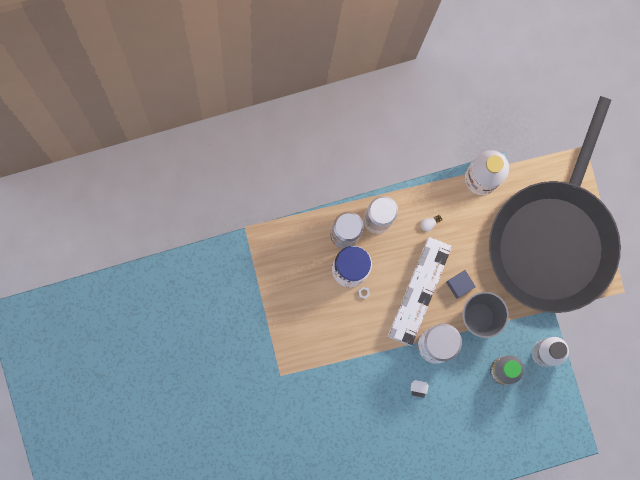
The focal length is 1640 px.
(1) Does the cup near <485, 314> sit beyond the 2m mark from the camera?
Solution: Yes.
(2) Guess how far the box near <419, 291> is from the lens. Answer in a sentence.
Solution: From where the picture was taken, the box near <419, 291> is about 2.95m away.
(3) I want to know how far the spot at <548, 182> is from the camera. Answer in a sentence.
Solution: The scene depth at the spot at <548, 182> is 2.97m.
